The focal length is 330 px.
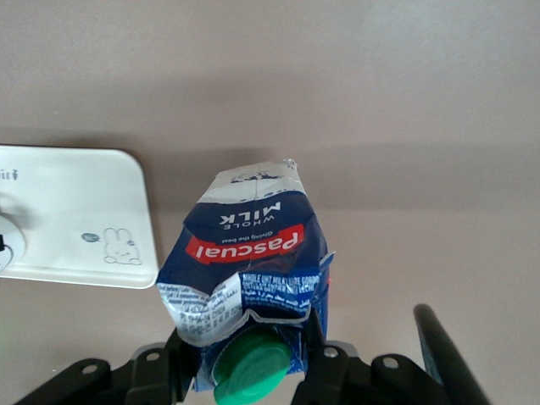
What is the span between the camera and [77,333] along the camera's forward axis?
585 millimetres

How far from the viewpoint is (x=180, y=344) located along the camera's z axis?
125 millimetres

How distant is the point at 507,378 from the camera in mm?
511

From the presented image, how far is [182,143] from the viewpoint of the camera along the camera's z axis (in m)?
0.412

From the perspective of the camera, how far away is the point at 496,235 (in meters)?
0.414

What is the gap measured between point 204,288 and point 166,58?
0.329m

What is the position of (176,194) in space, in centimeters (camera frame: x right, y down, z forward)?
(-12.6, -1.1, 44.3)

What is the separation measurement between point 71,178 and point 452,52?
486 millimetres

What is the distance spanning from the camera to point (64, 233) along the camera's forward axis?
48.6 centimetres

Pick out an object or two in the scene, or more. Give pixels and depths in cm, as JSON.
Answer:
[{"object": "milk", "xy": [248, 246], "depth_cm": 15.3}]

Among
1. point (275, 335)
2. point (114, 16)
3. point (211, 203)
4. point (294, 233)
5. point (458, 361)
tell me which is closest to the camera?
point (458, 361)

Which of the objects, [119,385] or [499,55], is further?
[499,55]

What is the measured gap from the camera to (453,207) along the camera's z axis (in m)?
0.405

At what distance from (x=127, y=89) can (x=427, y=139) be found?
359 millimetres

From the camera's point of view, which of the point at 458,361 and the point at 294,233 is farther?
the point at 294,233

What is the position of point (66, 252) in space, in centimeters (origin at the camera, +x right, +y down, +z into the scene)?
(-31.3, 7.8, 50.1)

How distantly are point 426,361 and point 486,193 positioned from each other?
0.360 metres

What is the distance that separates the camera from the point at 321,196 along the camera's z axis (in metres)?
0.421
